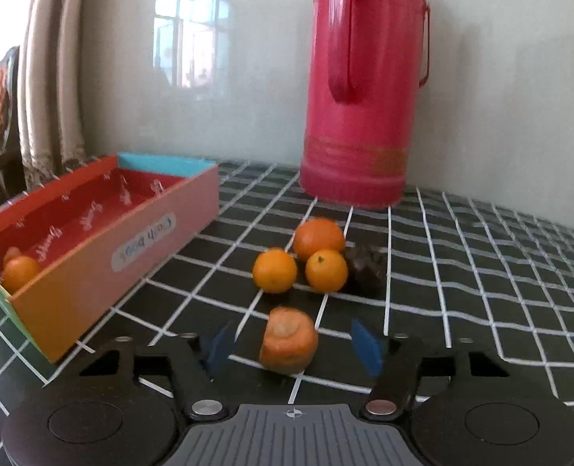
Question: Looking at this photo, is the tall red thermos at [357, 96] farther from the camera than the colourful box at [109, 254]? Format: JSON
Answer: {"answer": true}

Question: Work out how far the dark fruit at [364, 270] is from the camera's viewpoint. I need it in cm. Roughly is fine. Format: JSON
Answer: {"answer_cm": 21}

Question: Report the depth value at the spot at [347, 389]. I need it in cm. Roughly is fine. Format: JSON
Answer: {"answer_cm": 15}

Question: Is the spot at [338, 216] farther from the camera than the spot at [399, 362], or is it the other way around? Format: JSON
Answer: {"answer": "spot at [338, 216]"}

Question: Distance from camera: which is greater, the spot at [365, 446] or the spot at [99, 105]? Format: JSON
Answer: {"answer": "spot at [99, 105]"}

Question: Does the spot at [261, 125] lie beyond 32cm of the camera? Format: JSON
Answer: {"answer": true}

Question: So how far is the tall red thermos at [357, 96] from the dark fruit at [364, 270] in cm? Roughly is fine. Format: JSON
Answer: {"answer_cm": 20}

